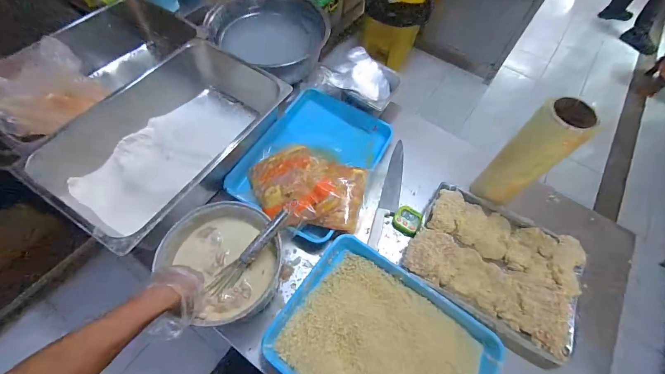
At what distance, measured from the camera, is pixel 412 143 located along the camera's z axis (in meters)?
2.173

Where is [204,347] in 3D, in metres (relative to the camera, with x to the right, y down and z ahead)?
(-0.233, 0.293, 0.548)

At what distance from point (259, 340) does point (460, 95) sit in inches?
82.59

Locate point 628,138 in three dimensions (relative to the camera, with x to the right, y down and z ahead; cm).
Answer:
(207.6, -33.8, 210.9)

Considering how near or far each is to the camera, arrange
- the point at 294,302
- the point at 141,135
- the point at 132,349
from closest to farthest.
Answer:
the point at 132,349, the point at 294,302, the point at 141,135

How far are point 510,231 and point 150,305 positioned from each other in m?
0.754

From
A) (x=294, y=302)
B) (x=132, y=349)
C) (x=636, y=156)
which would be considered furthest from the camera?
(x=636, y=156)

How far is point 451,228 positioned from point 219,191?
0.562 metres

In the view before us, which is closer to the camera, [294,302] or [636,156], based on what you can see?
[294,302]

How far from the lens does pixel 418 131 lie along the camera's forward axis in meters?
2.144

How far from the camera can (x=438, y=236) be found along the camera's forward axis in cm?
68.8

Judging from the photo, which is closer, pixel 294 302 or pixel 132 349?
pixel 132 349

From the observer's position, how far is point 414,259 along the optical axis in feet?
2.164

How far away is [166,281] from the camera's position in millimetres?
471

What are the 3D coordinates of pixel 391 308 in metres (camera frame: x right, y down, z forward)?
(0.127, 0.262, 0.646)

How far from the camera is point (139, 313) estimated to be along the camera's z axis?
42.9 centimetres

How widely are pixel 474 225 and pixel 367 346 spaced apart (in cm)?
37.3

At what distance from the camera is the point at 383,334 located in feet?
2.044

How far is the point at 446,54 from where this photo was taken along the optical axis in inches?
83.86

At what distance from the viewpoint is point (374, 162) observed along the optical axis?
81.6cm

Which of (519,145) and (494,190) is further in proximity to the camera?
(494,190)

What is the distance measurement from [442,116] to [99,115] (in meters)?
2.029

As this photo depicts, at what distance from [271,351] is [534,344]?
0.519m
